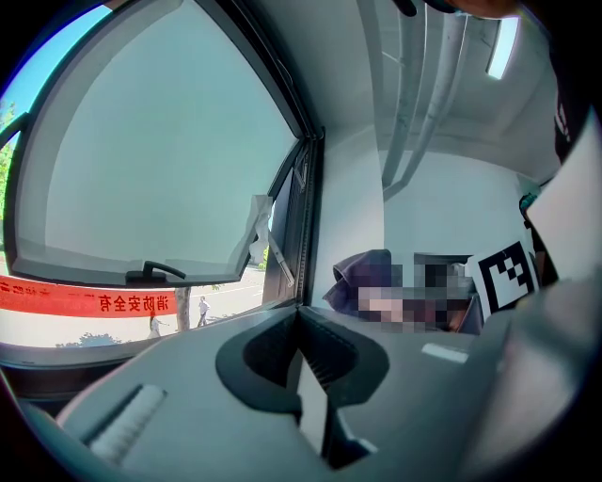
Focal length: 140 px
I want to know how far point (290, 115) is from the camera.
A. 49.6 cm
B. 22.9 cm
A

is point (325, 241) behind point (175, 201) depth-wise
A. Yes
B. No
A

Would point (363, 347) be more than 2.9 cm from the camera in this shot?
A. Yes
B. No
A

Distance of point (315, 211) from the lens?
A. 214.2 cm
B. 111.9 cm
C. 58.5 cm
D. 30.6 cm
C

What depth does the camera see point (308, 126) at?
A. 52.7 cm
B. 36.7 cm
A

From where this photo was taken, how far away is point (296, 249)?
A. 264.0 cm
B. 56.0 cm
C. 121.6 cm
B

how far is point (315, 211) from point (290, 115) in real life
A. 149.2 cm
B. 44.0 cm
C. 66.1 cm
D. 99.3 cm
B

